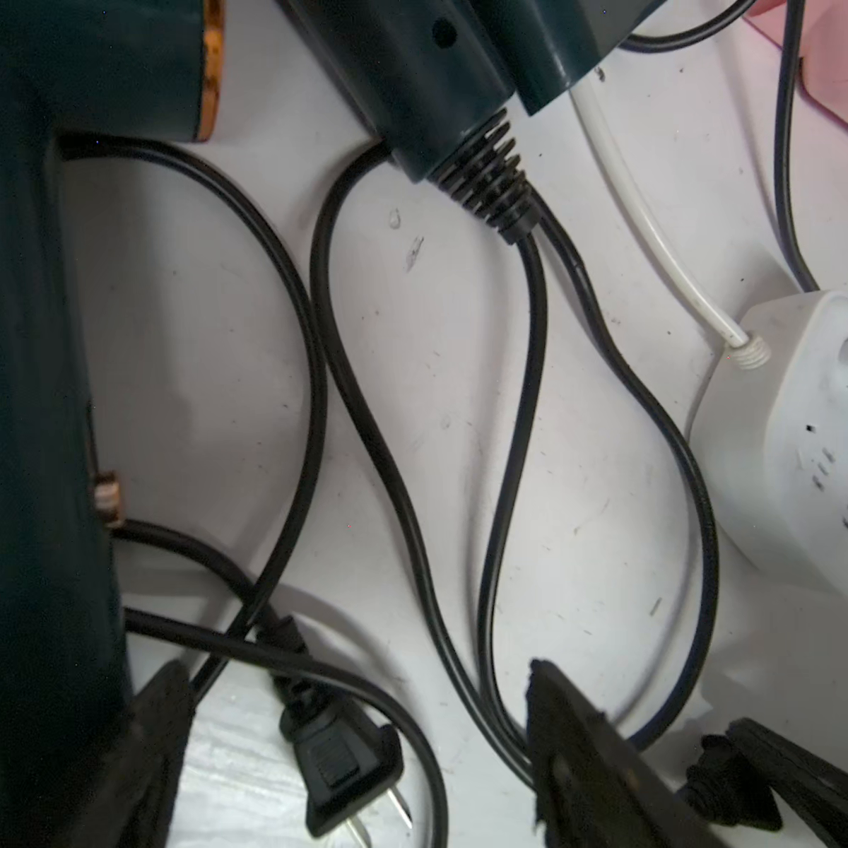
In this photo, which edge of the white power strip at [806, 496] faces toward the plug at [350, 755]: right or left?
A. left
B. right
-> A
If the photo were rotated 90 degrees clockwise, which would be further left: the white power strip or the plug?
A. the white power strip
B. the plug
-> B
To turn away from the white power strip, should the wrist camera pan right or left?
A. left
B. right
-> A
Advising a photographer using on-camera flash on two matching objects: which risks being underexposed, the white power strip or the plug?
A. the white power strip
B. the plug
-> A
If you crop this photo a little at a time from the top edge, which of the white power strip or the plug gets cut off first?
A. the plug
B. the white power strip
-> B
